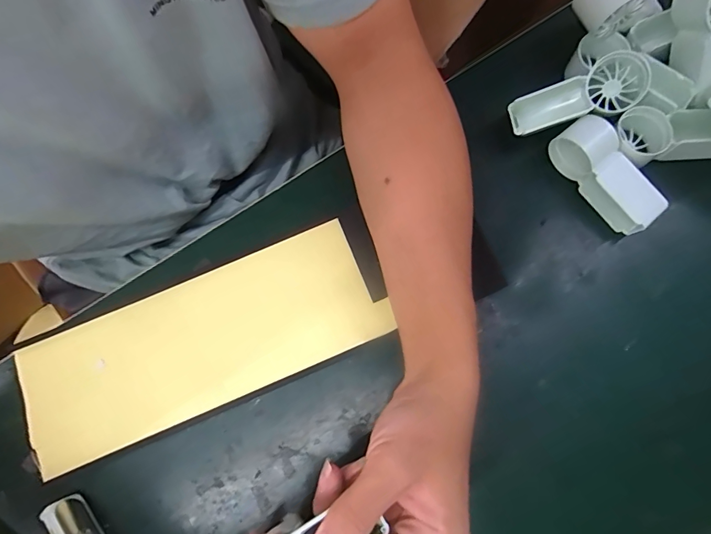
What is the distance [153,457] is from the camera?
0.323m

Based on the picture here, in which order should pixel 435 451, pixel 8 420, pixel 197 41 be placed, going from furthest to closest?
pixel 8 420 → pixel 197 41 → pixel 435 451

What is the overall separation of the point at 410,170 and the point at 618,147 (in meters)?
0.166

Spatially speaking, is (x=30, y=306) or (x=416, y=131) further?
(x=30, y=306)

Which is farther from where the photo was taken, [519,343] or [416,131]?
[519,343]

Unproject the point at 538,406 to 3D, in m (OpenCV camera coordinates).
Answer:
(0.139, 0.105, 0.300)

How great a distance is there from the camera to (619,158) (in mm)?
298

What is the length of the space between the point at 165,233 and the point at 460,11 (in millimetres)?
319

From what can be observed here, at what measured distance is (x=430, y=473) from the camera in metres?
0.214

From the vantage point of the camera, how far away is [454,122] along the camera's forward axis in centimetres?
28.5

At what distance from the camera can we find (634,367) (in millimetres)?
294

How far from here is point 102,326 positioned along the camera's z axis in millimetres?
378

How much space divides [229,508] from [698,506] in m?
0.333

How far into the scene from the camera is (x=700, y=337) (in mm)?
297

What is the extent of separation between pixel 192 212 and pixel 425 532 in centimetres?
32.5

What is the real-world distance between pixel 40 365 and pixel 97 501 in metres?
0.118

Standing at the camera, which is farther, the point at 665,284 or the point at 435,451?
the point at 665,284

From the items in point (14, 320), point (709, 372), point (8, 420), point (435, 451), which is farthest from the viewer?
point (14, 320)

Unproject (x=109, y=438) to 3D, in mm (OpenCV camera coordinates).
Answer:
(-198, 139, 352)

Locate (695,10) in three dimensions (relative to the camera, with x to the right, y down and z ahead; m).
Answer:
(0.241, -0.181, 0.274)

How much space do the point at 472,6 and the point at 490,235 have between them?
0.176 m

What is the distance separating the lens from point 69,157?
27.2cm

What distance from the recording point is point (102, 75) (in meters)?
0.250
